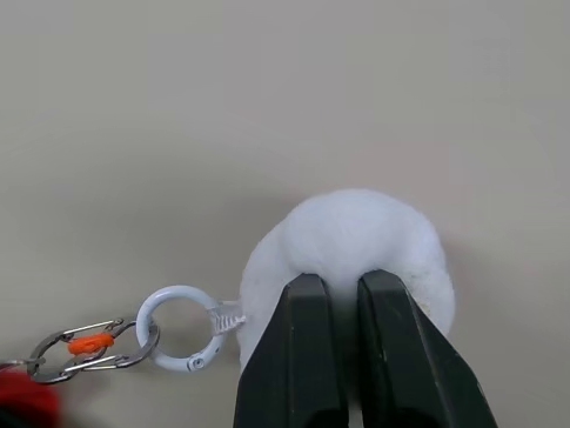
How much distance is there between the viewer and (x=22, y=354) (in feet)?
0.449

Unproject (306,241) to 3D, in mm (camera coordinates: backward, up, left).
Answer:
(-94, -6, -4)

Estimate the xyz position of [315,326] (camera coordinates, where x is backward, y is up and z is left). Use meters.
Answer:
(-0.071, -0.018, -0.005)

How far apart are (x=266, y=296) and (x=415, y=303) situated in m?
0.035

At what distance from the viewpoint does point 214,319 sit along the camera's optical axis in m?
0.118

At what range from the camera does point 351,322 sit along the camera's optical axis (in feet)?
0.282

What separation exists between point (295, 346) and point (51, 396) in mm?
101

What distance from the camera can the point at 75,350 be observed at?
0.133 m

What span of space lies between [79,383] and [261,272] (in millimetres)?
73

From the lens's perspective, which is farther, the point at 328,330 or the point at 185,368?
the point at 185,368

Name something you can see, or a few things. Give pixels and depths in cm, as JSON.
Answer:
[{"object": "metal clip", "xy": [88, 347], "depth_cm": 13.1}, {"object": "white plush charm", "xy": [348, 242], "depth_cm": 9.2}]

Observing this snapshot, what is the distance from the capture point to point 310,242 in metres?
0.094

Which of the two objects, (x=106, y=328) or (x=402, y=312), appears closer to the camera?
(x=402, y=312)

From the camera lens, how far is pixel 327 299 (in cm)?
7.7

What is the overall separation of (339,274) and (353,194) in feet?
0.070

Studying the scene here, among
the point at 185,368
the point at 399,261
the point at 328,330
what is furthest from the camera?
the point at 185,368

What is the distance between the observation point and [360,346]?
0.082m

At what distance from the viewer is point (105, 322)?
5.44 inches
